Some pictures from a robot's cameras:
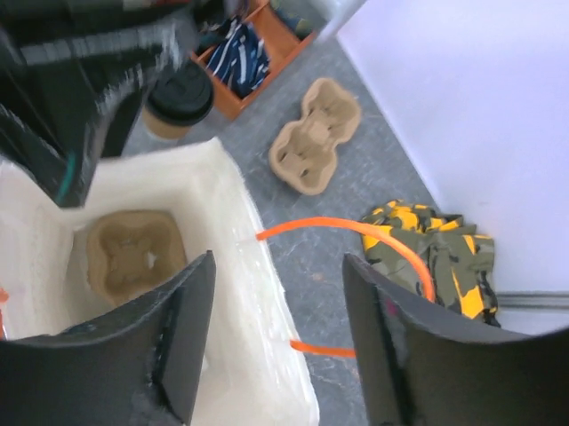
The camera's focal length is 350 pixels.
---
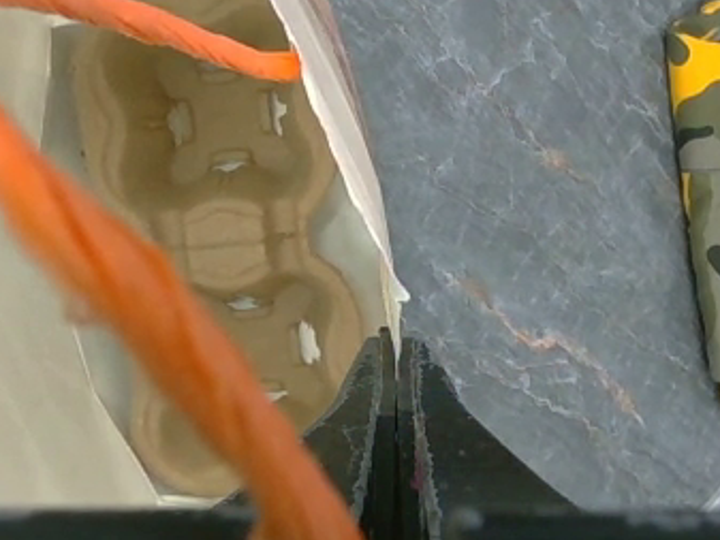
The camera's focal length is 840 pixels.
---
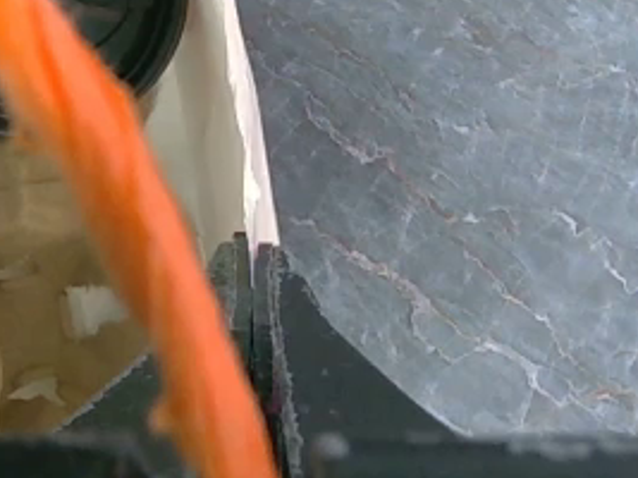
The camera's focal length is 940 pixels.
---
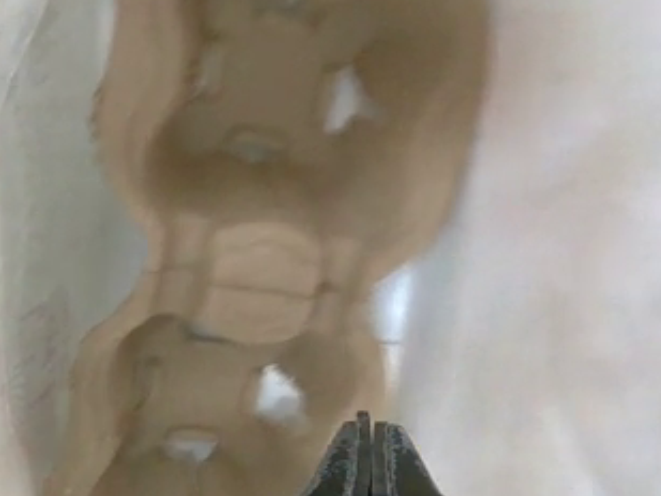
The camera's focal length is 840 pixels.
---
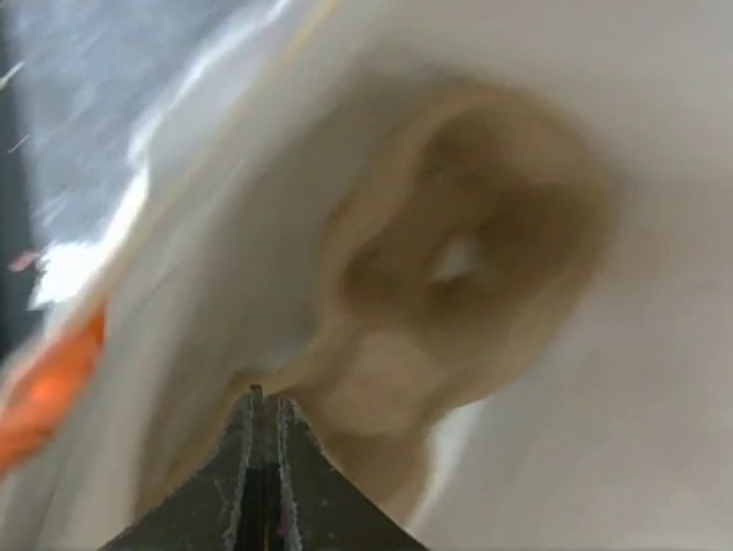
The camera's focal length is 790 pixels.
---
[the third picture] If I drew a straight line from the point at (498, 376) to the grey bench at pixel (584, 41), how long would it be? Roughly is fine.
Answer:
Roughly 15 centimeters in a straight line.
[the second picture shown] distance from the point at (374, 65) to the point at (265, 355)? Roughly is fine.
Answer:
Roughly 18 centimeters.
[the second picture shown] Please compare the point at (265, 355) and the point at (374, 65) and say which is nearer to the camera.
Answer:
The point at (265, 355), it seems.
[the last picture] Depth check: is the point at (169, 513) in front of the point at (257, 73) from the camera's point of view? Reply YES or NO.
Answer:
YES
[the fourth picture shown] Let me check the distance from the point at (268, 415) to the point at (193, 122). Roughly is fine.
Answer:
The distance is about 11 centimeters.
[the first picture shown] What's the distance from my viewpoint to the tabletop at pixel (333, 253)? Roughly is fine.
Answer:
Roughly 58 centimeters from the viewpoint.
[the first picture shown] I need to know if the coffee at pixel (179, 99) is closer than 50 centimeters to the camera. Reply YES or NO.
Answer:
YES
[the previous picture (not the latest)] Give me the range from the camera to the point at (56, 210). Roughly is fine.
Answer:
It's 29 centimeters away.
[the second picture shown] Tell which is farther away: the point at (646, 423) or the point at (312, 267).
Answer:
The more distant is the point at (646, 423).
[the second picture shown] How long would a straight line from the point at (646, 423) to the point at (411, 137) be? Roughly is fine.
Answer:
Looks like 25 centimeters.
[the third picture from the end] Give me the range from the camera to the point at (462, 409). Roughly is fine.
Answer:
Roughly 41 centimeters.
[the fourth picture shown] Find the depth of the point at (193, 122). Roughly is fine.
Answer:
I'd estimate 28 centimeters.
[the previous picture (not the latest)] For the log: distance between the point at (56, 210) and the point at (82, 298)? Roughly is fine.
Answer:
Looks like 3 centimeters.
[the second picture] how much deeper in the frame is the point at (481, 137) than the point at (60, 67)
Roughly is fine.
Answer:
The point at (481, 137) sits 13 centimeters further back.
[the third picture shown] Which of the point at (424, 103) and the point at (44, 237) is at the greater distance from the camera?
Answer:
the point at (424, 103)
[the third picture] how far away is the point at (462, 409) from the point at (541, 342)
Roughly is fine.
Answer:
Roughly 4 centimeters in a straight line.
